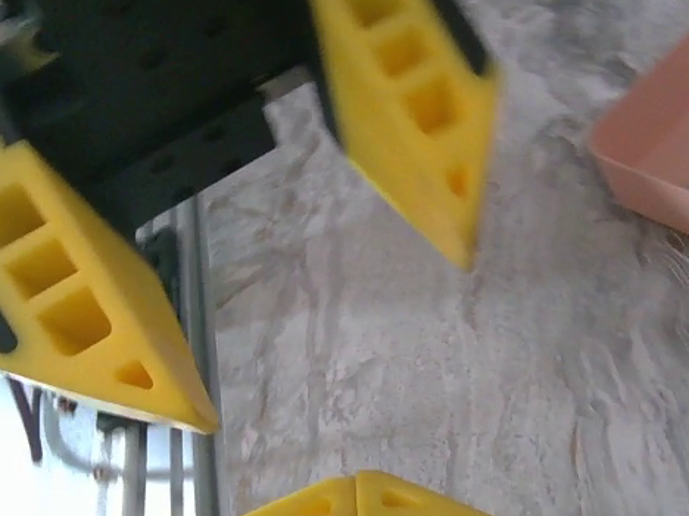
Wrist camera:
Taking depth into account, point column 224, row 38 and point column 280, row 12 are 0.015 m apart.
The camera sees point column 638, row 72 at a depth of 0.367 m.
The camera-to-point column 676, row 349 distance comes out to 0.249 m.
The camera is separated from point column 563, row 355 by 0.274 m.
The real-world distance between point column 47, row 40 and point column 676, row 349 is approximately 0.258 m.
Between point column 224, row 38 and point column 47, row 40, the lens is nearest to point column 47, row 40.
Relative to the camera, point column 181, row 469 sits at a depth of 0.352 m.
